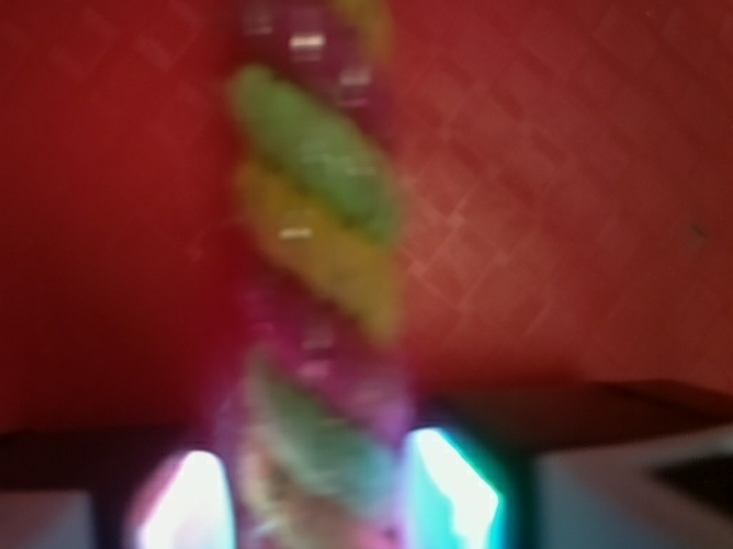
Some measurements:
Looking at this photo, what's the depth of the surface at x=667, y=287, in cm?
7.0
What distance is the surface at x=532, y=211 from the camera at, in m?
0.065
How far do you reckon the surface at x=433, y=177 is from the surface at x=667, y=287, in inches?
1.5
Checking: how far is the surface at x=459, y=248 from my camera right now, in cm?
6.3
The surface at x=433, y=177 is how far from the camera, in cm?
6.1
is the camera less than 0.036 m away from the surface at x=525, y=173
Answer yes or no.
no
